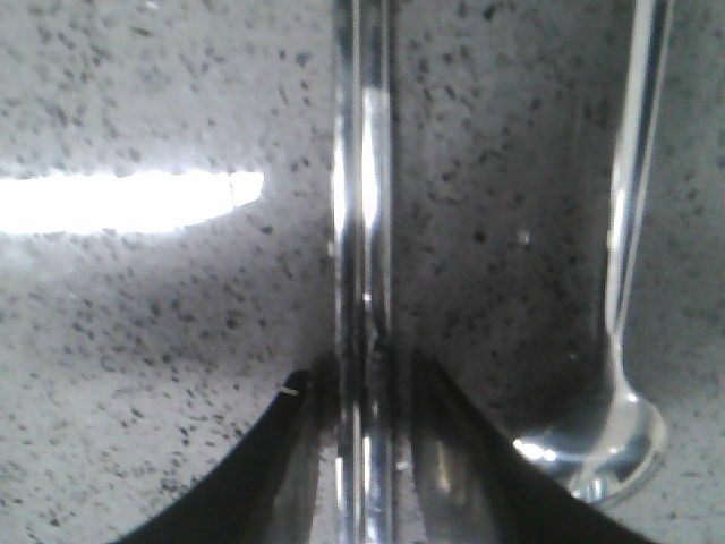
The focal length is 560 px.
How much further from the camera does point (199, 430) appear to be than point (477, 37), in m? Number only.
0.025
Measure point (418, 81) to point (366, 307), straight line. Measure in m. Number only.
0.047
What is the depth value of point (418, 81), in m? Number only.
0.104
